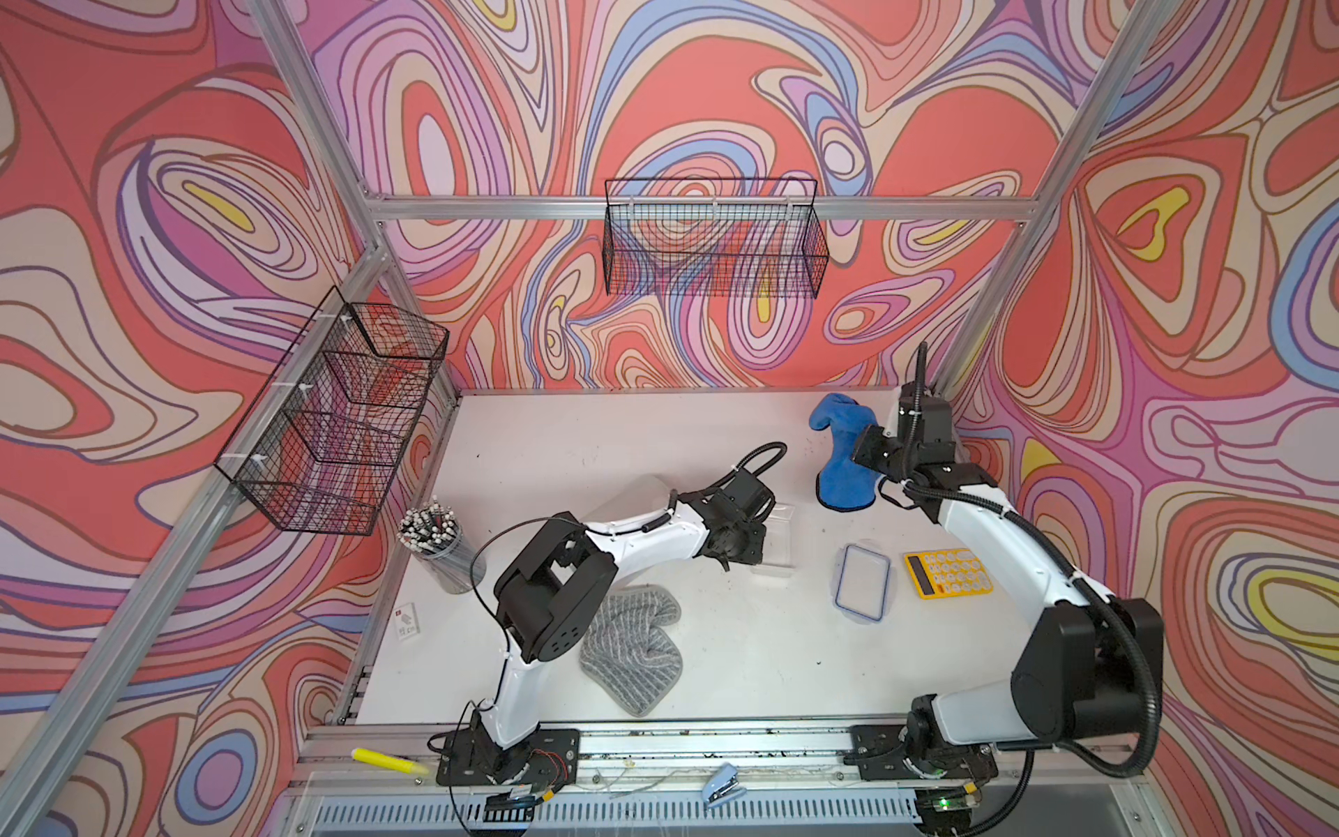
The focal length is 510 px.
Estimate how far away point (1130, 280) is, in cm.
74.2
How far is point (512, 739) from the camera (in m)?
0.62
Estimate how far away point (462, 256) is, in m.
0.99
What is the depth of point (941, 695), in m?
0.65
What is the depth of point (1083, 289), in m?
0.83
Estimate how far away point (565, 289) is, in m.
1.05
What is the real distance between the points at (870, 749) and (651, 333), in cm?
86.8
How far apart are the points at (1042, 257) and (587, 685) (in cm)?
108.6
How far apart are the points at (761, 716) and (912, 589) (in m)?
0.35
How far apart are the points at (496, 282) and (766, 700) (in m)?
0.92
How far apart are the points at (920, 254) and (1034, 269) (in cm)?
19.9
